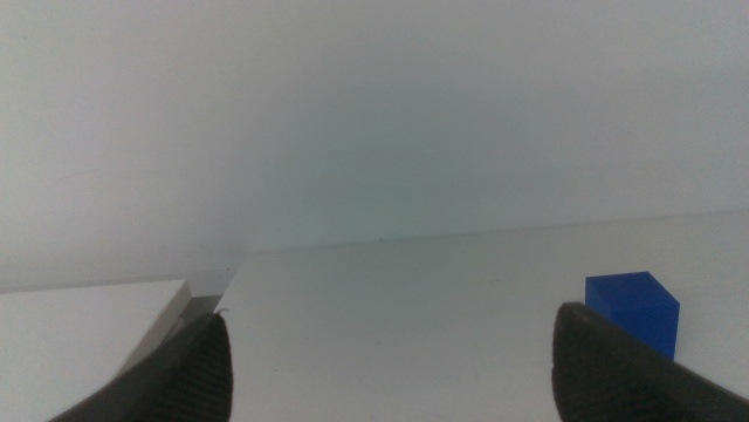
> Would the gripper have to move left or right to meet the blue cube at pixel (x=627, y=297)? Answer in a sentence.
To line up with the blue cube at pixel (x=627, y=297), the gripper must shift right.
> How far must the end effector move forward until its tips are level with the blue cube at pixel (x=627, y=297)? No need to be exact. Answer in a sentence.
Projected onto the approach axis, the distance from the fingertips to the blue cube at pixel (x=627, y=297) comes to 24 cm.
